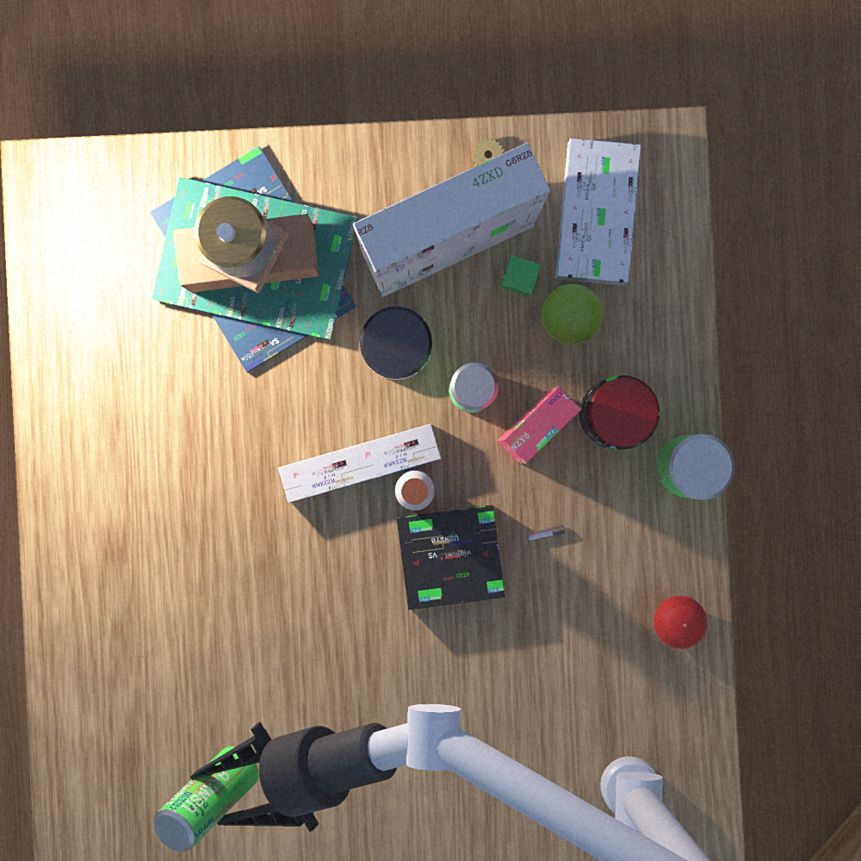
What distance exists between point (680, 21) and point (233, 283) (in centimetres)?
131.6

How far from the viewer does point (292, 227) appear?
6.215 feet

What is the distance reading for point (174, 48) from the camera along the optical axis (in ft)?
9.639

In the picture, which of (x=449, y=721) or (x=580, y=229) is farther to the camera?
(x=580, y=229)

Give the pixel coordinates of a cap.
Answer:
(226, 232)

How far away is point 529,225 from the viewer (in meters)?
1.965

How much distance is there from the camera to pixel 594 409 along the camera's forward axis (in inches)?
74.76

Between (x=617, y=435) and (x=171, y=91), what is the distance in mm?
1368

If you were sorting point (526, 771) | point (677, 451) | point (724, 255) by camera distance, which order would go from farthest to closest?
1. point (724, 255)
2. point (677, 451)
3. point (526, 771)

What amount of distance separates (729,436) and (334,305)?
115.5 centimetres

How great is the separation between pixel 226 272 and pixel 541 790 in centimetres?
64.7

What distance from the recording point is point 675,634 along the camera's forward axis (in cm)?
194.7

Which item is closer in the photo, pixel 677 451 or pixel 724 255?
pixel 677 451

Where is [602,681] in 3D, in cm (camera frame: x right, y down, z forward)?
(20.4, 29.8, 200.0)

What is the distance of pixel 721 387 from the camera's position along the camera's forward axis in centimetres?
293.4

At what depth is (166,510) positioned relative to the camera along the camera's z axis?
200.1 centimetres

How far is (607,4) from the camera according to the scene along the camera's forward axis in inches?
115.78

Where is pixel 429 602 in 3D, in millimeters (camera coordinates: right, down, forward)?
(-2, 200, 1967)
